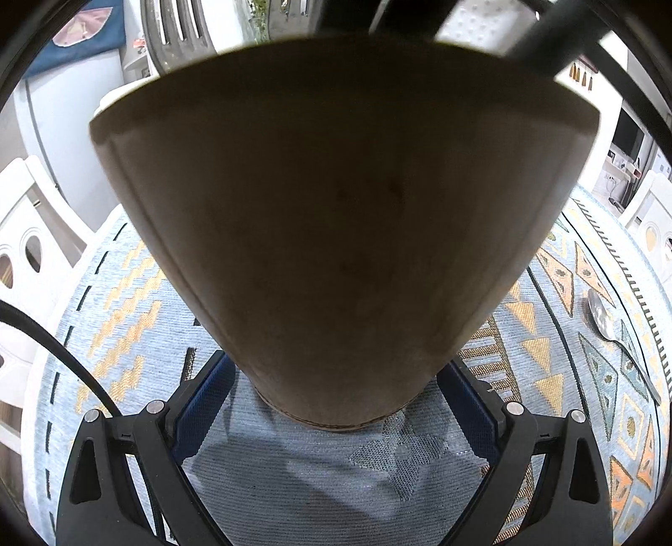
Looking at the spot at pixel (492, 379) and the spot at pixel (319, 498), what sits nearer the lens is the spot at pixel (319, 498).
The depth of the spot at pixel (501, 374) is 113 mm.
The direct distance between the spot at pixel (319, 498) and the spot at pixel (492, 379) works out to 105 mm.
Looking at the spot at pixel (193, 390) and the spot at pixel (124, 388), the camera sits closer to the spot at pixel (193, 390).
The estimated depth of the spot at pixel (370, 425) from the camera is 99 mm.
